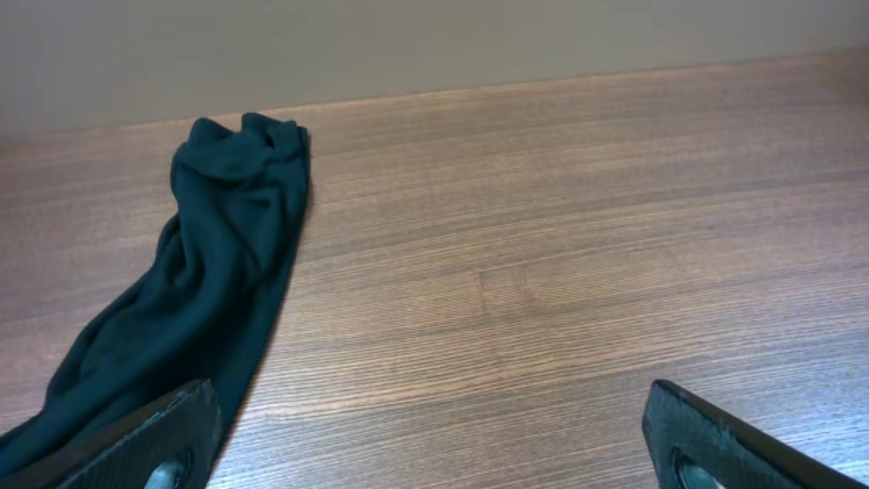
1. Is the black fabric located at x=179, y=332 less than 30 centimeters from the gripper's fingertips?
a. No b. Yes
b
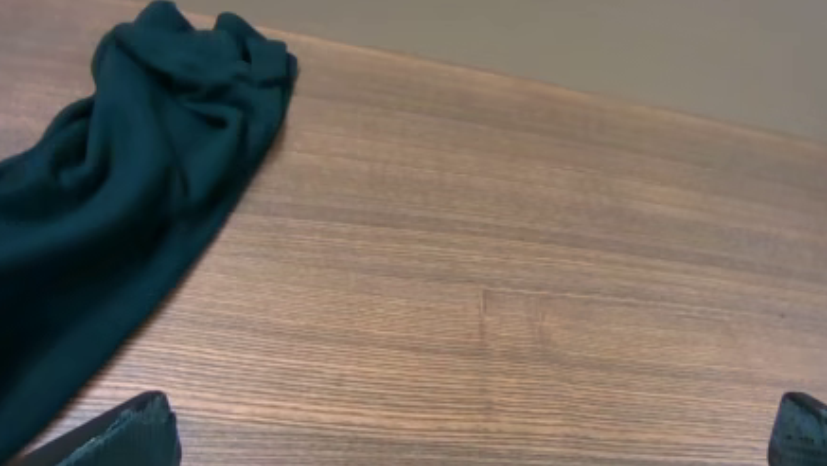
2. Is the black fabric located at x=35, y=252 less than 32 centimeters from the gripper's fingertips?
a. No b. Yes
b
